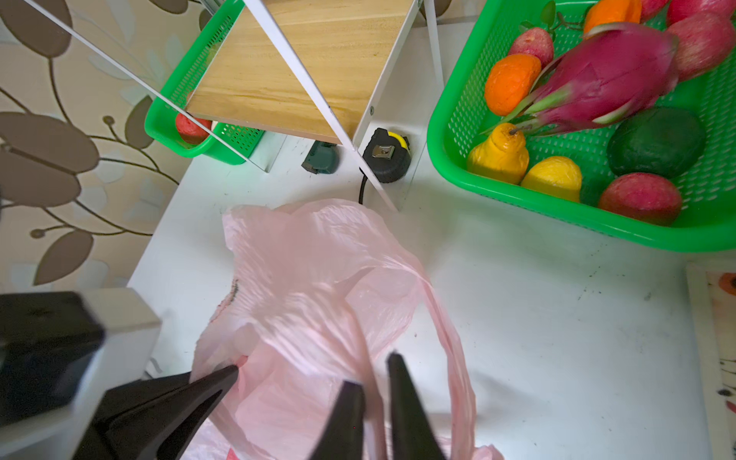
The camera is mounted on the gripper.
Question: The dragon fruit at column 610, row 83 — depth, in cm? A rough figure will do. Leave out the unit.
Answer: 25

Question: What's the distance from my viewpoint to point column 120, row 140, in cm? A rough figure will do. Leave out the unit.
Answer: 55

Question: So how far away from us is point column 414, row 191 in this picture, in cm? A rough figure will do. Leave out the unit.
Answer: 37

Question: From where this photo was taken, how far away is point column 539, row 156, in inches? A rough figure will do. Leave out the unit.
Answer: 13

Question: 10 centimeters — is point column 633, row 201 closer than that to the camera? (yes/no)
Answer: no

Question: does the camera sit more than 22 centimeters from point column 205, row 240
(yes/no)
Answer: yes

